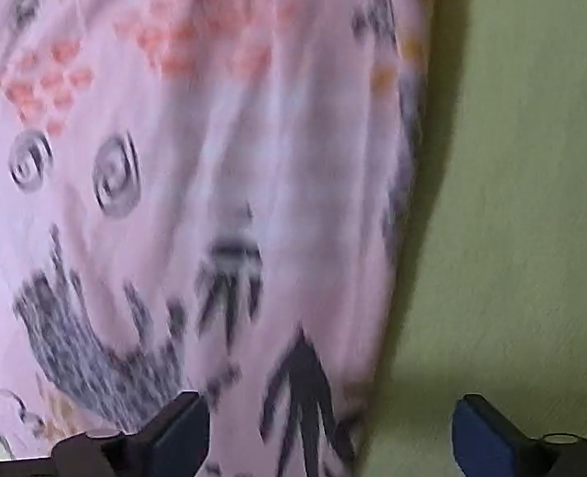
Operator: Tell me by how much the point at (155, 100) is farther from the camera than the point at (493, 412).
Robot: My estimate is 10.4 cm.
Operator: Depth reading at the point at (268, 399)?
Robot: It's 18.9 cm away.
Operator: Camera distance of the point at (121, 53)?
Robot: Around 23.7 cm.
Operator: Identify whichever of the point at (7, 122) and the point at (153, 258) lies farther from the camera.
Robot: Farther: the point at (7, 122)
Operator: What's the depth of the point at (25, 182) in this frame?
Robot: The camera is 27.2 cm from the point at (25, 182).
Operator: For the log: distance between the point at (25, 182) and the point at (153, 258)?
Robot: Best guess: 10.0 cm.
